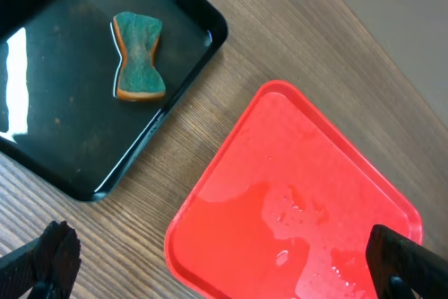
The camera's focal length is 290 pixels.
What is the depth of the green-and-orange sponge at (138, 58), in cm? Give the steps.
Physical size: about 9.6 cm
Endpoints: (136, 14), (140, 101)
Size in the image = sqrt((140 - 136)^2 + (101 - 14)^2) = 87 px
Depth = focal length * physical size / size in the image = 290 * 9.6 / 87 = 32.0 cm
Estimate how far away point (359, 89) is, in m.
0.507
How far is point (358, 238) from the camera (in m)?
0.459
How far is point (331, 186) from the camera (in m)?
0.447
